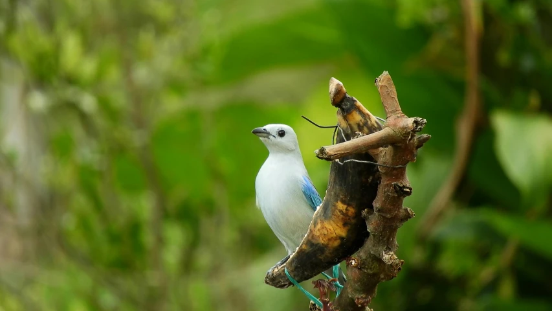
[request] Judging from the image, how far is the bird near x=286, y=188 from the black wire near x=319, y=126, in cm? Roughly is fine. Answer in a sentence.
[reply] Going straight from the bird near x=286, y=188 to the black wire near x=319, y=126 covers 13 cm.
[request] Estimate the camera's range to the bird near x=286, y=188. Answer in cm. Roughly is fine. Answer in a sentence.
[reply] The depth of the bird near x=286, y=188 is 80 cm.
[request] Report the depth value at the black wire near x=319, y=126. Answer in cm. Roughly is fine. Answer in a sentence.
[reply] The range from the camera to the black wire near x=319, y=126 is 69 cm.
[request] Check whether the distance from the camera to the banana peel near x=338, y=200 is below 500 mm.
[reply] No.
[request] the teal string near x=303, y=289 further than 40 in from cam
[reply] No.
